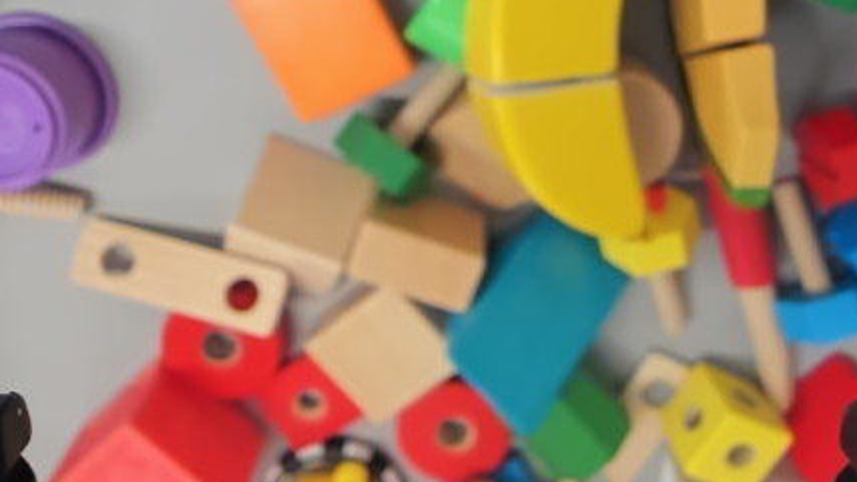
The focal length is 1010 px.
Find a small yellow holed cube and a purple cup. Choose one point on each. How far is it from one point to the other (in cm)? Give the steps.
Small yellow holed cube: at (727, 430), depth ≈ 38.0 cm
Purple cup: at (21, 105), depth ≈ 34.1 cm
Gap across the image ≈ 27.3 cm
Depth gap = 38.0 - 34.1 = 3.9 cm
Total distance = √(gap across the image² + depth gap²) = √(27.3² + 3.9²) = 27.6 cm
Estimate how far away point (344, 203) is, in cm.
38.1
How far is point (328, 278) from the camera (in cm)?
38.0
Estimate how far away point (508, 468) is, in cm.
41.9
